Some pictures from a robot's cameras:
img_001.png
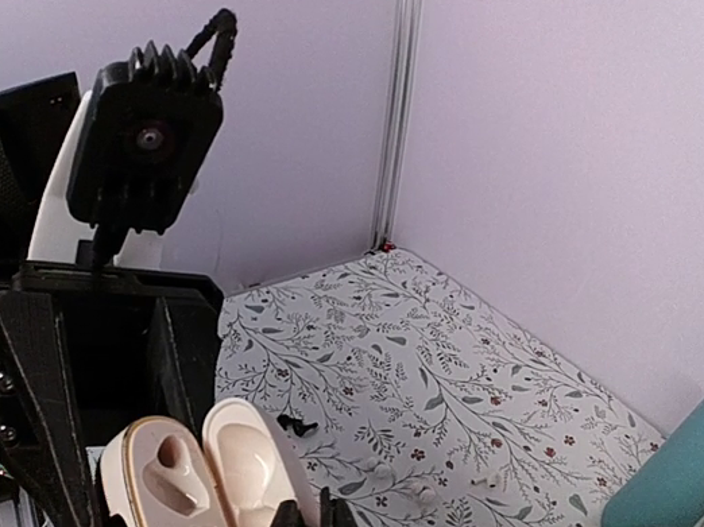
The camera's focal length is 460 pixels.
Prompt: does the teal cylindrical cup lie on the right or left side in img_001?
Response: right

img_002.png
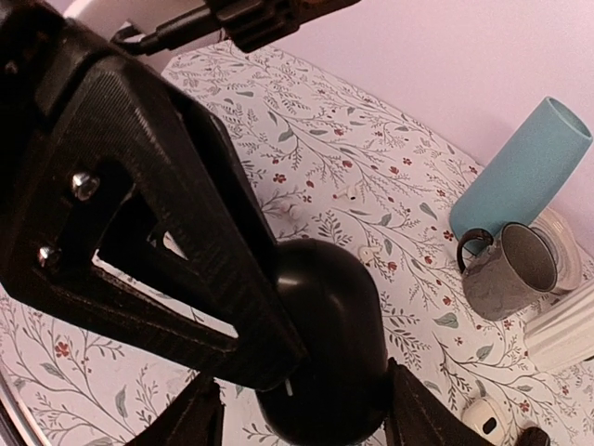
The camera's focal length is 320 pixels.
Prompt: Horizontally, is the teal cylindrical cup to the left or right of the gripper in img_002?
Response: right

